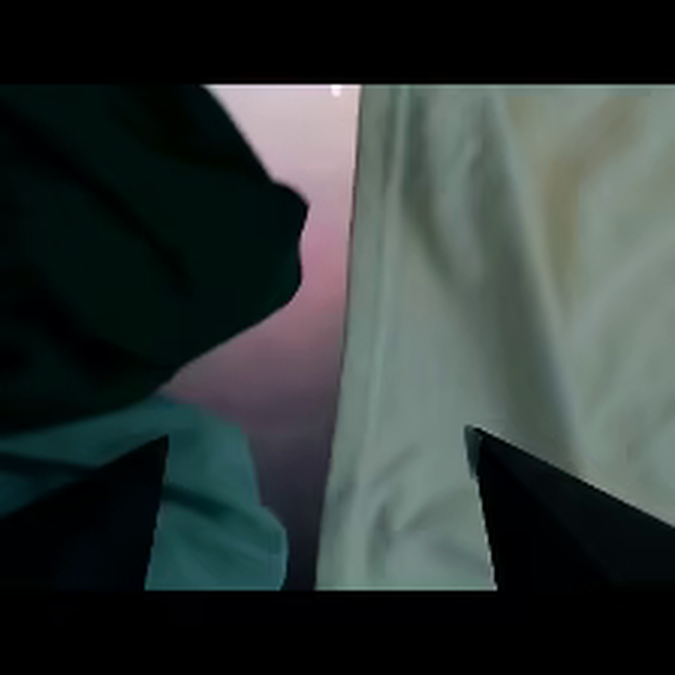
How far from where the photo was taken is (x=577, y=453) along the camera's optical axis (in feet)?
1.086

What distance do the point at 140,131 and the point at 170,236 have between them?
3.6cm

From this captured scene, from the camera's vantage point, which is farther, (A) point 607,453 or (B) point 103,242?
(A) point 607,453

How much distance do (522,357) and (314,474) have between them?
103mm

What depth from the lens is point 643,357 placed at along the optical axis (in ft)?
1.063

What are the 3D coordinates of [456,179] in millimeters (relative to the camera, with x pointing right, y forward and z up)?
(56, 287, 68)

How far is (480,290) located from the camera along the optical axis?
0.301m

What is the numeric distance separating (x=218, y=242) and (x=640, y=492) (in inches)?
9.26

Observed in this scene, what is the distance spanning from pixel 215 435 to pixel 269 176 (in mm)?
102

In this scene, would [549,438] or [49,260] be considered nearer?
[49,260]

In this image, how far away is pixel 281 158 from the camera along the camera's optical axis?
10.78 inches

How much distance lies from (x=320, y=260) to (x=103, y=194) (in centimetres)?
8.9

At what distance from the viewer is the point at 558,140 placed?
0.954 ft

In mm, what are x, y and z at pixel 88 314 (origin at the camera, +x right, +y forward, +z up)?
(-75, 241, 11)

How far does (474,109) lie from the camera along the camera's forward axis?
0.281 meters

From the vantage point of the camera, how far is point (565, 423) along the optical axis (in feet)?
1.071

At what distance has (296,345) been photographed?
0.295 meters

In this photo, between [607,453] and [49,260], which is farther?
[607,453]

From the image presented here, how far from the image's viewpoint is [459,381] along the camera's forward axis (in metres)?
0.311

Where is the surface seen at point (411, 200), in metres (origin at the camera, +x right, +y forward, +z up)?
(0.038, 0.287, 0.059)
